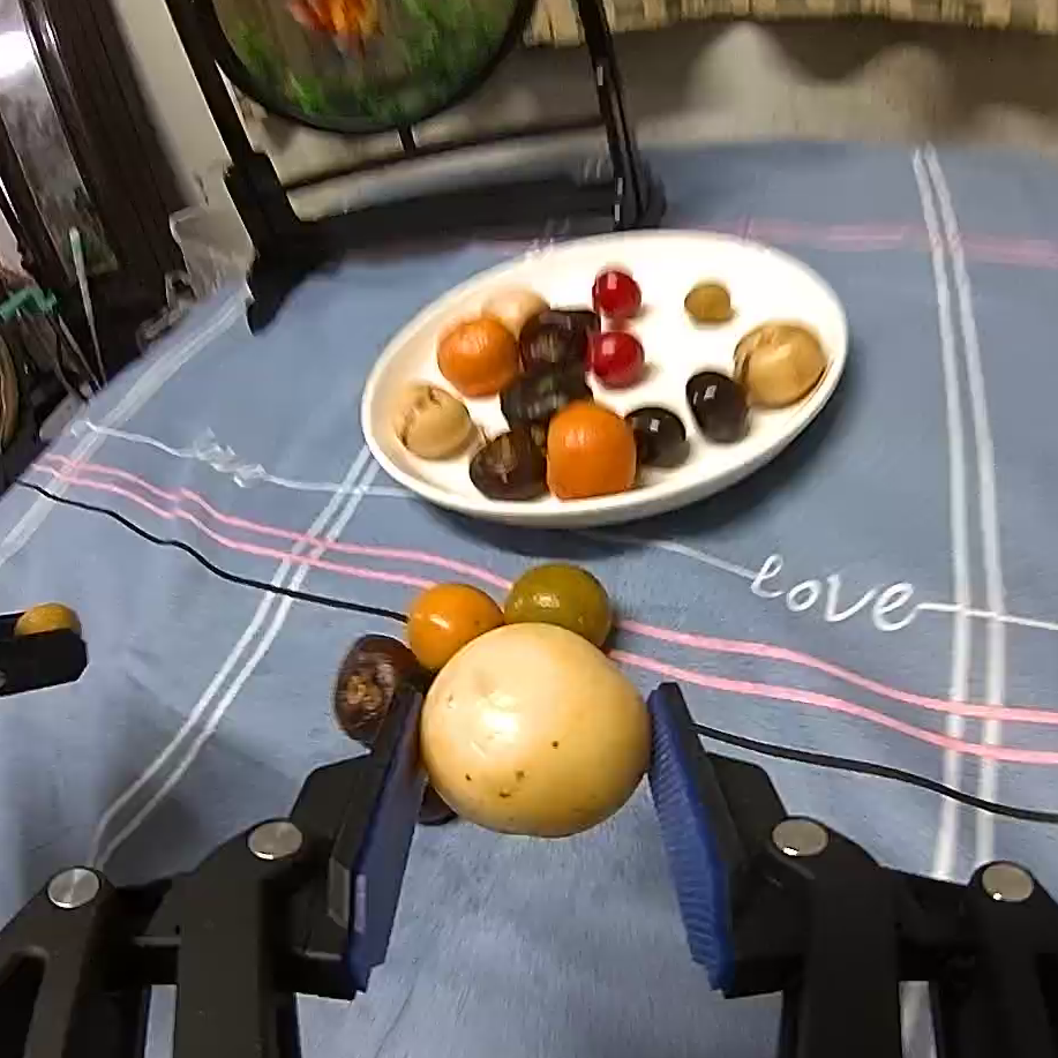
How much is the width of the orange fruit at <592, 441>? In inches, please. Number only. 1.4
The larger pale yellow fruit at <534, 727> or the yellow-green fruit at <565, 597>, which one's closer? larger pale yellow fruit
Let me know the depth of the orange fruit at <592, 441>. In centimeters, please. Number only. 28.4
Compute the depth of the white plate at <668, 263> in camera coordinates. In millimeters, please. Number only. 425
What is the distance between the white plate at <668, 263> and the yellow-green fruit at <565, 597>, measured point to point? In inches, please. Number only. 10.5
